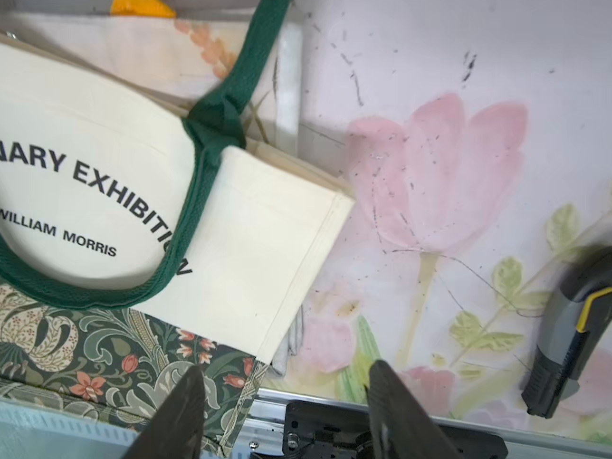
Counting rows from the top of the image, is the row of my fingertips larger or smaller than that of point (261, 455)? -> Smaller
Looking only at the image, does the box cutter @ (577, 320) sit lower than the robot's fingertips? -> No
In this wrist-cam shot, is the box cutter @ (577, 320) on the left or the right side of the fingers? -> Right
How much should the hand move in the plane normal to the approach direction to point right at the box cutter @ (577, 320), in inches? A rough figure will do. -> Right: 7 inches and down: 3 inches
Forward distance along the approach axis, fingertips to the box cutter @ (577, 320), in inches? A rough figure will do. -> Approximately 4 inches
